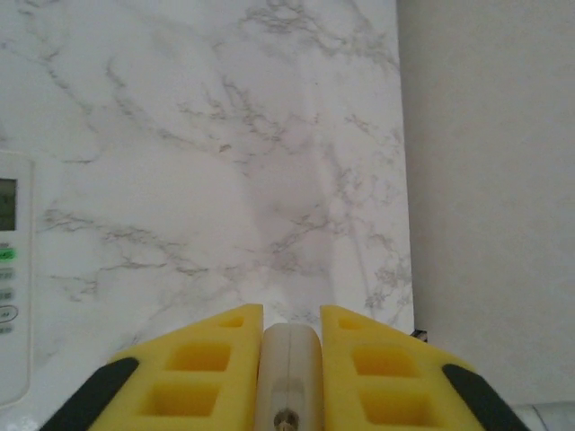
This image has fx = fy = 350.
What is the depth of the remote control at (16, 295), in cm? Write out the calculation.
Real size ≈ 12.8 cm
Edges: (16, 153), (16, 400)
Size in pixels = 400 - 153 = 247 px
Distance from the camera = focal length · real size / size in pixels = 350 · 12.8 / 247 = 18.1 cm
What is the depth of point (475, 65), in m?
0.603
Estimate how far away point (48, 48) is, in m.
0.207
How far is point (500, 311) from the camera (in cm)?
60.4
